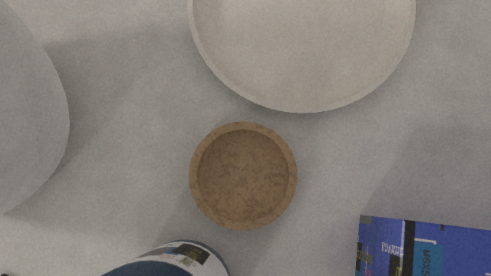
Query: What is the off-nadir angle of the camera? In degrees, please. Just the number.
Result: 9
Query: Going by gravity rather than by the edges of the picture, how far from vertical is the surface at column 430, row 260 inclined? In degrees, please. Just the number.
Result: 90
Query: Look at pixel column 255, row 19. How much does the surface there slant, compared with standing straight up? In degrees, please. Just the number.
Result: 90
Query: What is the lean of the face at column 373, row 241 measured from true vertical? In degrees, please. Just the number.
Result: 0
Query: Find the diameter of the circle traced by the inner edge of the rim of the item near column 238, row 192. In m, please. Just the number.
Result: 0.053
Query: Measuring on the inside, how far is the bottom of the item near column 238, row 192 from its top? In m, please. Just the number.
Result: 0.010
